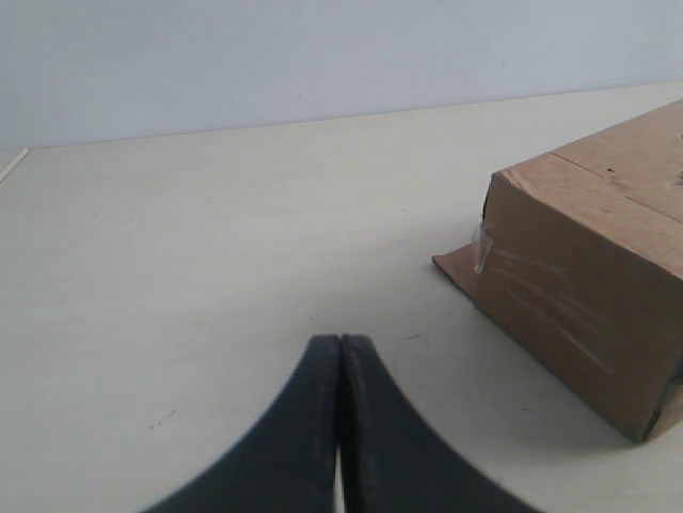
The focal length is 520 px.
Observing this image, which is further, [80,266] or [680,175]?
[80,266]

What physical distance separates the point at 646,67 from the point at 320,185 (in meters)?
0.461

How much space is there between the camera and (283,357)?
1.104 feet

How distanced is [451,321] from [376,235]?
0.372 feet

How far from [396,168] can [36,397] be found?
0.361 meters

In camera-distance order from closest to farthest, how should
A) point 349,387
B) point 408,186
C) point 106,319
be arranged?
1. point 349,387
2. point 106,319
3. point 408,186

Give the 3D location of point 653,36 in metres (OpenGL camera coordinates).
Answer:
(0.381, 0.237, -0.643)

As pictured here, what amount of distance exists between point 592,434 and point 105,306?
1.086 feet

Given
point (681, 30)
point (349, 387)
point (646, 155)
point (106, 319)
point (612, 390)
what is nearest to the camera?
point (349, 387)

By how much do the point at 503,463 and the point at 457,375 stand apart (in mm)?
57

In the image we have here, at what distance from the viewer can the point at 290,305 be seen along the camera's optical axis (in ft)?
1.235

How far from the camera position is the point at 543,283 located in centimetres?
28.8

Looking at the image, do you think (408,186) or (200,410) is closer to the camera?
(200,410)

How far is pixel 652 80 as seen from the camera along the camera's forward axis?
68.0 cm

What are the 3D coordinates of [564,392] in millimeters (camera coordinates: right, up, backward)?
(126, -90, -297)

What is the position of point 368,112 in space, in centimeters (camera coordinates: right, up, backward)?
(3.7, 15.0, -65.8)

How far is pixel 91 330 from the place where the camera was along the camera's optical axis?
0.372m

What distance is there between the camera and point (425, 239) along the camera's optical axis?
0.428m

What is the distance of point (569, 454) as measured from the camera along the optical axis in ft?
0.876

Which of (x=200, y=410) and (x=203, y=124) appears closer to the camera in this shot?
(x=200, y=410)

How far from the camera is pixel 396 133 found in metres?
0.604

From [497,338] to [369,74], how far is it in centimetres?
39.4

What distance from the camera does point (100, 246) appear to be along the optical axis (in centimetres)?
45.9
